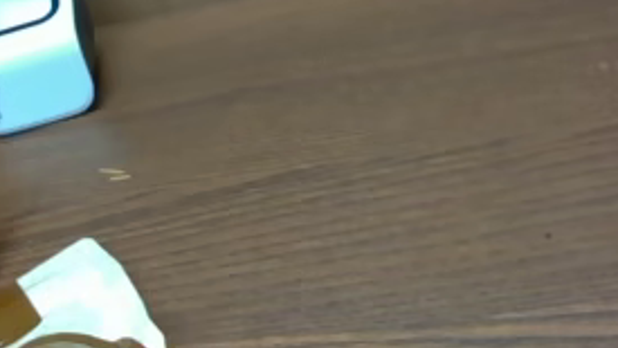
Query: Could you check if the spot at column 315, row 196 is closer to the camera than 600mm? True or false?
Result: True
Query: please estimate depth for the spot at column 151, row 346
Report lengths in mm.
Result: Approximately 284mm
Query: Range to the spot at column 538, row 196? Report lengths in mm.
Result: Approximately 351mm
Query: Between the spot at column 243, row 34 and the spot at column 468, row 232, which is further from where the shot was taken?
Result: The spot at column 243, row 34
